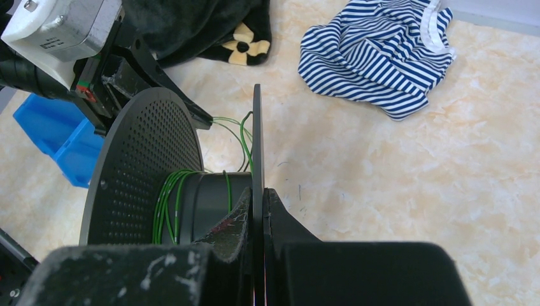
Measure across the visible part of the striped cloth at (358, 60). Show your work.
Actual size ~ 23.0 cm
Opposite edges: (300, 60), (453, 60)
Size in the image = 453 - 300 = 153 px
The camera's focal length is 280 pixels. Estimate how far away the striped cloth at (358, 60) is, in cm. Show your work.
Depth = focal length * actual size / size in the image = 280 * 23.0 / 153 = 42.1 cm
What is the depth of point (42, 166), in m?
0.578
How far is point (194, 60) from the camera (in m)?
0.559
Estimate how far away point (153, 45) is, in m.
0.518
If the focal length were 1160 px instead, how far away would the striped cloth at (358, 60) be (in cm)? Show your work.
Depth = focal length * actual size / size in the image = 1160 * 23.0 / 153 = 174.4 cm
